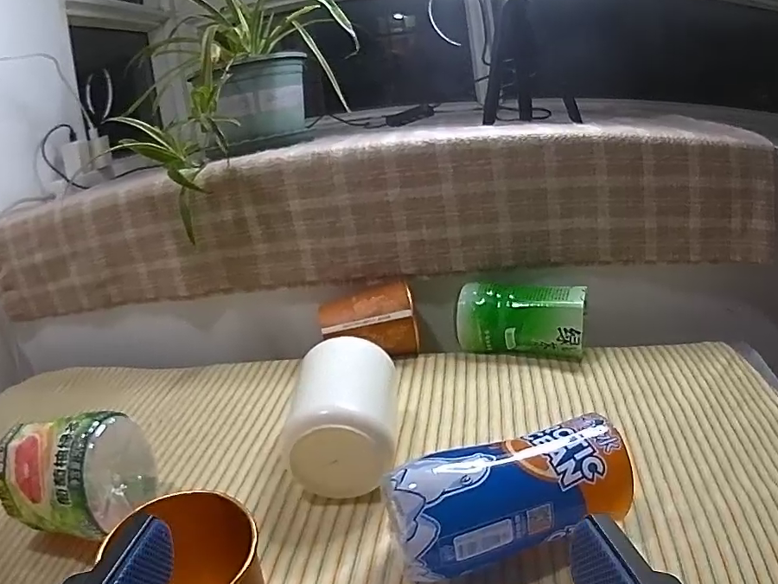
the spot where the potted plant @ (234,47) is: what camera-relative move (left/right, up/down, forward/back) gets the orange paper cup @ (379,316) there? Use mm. left by 169, then up by 336, then forward by 68
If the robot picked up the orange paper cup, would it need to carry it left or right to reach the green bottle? right
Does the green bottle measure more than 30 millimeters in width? Yes
